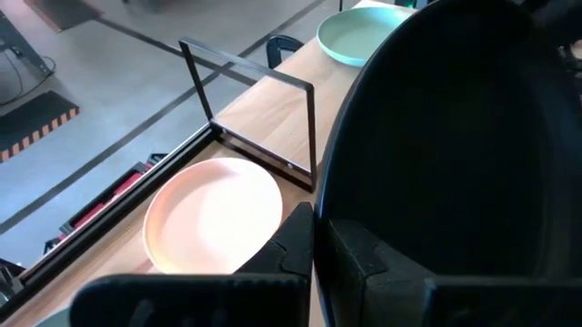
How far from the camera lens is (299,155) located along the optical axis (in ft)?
1.349

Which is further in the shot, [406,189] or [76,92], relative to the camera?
[76,92]

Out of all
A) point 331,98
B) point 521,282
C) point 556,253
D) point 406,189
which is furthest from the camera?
point 331,98

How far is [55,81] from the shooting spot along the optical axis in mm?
2468

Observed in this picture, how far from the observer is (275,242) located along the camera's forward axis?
74mm

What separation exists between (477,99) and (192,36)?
305.4cm

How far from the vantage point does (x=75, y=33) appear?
3047mm

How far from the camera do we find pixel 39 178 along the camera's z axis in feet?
5.710

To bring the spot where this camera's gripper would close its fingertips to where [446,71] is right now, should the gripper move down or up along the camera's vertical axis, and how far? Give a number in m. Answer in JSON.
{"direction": "up", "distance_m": 0.063}

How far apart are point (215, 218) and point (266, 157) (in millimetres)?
124

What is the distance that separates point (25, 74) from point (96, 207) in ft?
8.066

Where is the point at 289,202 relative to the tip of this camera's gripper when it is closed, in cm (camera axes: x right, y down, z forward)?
(-1.5, 3.2, 31.1)

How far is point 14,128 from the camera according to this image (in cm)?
208.7

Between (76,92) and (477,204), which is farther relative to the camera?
(76,92)

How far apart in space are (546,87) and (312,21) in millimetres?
2886

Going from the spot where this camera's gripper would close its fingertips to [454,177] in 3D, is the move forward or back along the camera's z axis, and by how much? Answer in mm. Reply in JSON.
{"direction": "forward", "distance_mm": 34}

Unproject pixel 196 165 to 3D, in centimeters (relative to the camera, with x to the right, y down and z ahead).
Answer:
(-14.7, 0.0, 45.2)

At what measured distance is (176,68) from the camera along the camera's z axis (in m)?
2.407

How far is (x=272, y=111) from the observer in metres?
0.477

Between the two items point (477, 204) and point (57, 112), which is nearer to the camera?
point (477, 204)

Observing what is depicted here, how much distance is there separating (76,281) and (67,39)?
3.586 metres

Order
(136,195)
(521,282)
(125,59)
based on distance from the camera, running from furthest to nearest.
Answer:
(125,59) > (136,195) > (521,282)

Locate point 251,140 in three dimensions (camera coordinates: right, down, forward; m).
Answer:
(-0.062, -0.038, 0.440)

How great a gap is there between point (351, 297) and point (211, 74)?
244.9 centimetres

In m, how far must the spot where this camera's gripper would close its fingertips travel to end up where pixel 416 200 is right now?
0.053

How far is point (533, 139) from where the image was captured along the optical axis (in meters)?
0.157

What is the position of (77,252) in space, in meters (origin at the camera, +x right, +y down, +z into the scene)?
(-0.291, 0.118, 0.394)
